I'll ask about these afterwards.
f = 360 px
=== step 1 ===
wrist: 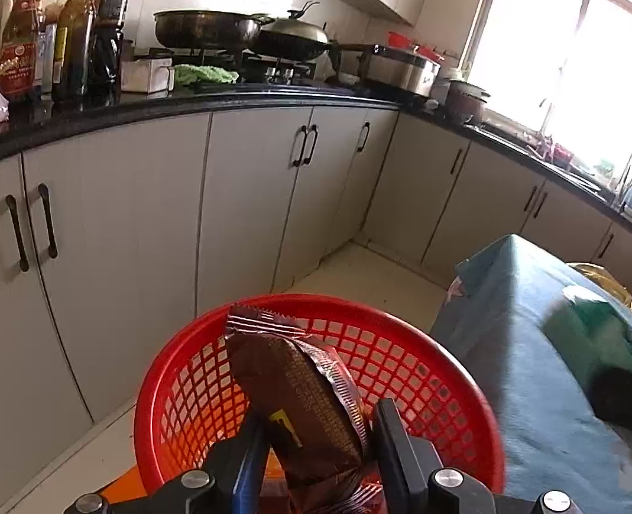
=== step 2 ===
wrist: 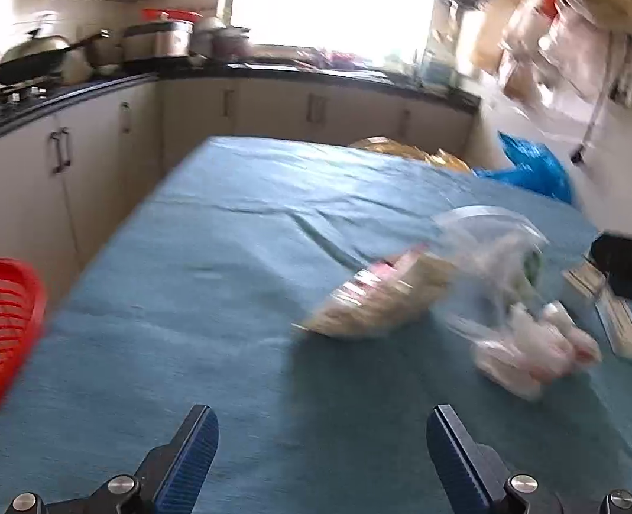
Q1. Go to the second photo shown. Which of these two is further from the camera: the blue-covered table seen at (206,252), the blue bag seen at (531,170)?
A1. The blue bag.

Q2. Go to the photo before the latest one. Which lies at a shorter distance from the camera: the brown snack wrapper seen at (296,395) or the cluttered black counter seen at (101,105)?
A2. The brown snack wrapper.

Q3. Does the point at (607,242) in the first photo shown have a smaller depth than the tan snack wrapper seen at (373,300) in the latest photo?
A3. No.

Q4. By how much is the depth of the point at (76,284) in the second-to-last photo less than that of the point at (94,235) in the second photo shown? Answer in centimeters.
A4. 59.1 centimetres.

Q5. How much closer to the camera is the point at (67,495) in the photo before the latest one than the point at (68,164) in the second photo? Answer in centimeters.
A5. 35.1 centimetres.

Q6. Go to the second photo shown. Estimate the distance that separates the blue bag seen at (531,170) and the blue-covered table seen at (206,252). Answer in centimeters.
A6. 89.7 centimetres.

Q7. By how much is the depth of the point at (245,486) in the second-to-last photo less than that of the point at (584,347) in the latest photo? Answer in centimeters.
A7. 11.9 centimetres.

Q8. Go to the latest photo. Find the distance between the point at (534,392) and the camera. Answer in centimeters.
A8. 17.4 centimetres.

